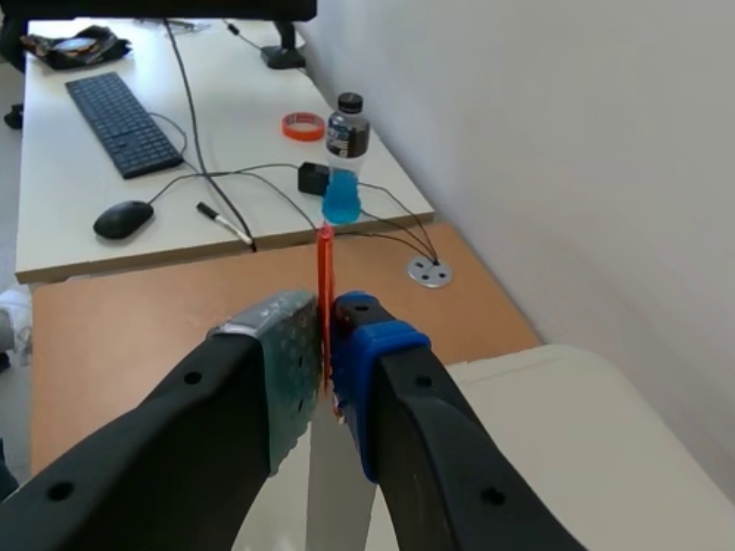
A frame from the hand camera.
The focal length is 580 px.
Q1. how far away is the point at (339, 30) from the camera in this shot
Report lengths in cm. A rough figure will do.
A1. The depth is 139 cm.

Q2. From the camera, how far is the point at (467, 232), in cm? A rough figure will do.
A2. Looks like 103 cm.

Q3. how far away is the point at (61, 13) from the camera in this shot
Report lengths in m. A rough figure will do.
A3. Estimated at 1.12 m.

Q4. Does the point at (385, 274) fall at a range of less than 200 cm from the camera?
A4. Yes

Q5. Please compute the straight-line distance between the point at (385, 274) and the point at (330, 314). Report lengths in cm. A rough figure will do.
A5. Roughly 83 cm in a straight line.

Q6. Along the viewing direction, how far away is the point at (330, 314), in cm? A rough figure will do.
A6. 13 cm or so.

